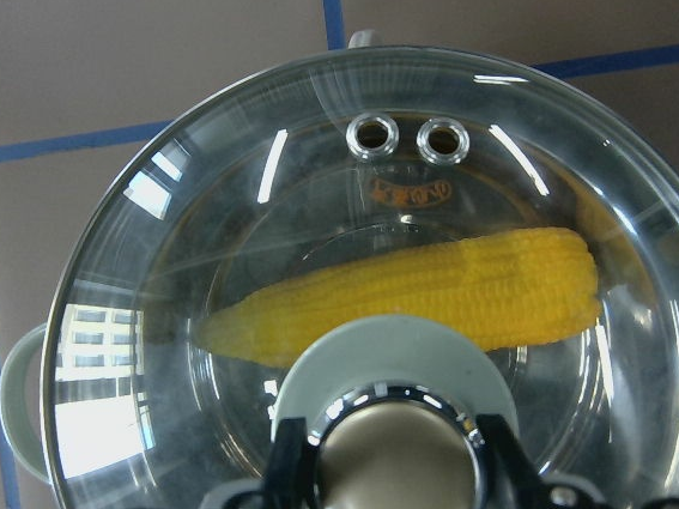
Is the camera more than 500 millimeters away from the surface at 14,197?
no
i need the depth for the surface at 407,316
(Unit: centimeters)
16.4 centimeters
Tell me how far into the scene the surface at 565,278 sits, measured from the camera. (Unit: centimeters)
22.2 centimeters
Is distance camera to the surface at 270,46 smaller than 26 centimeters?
no
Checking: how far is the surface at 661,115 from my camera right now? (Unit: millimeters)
301 millimeters
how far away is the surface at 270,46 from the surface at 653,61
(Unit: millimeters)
217 millimeters
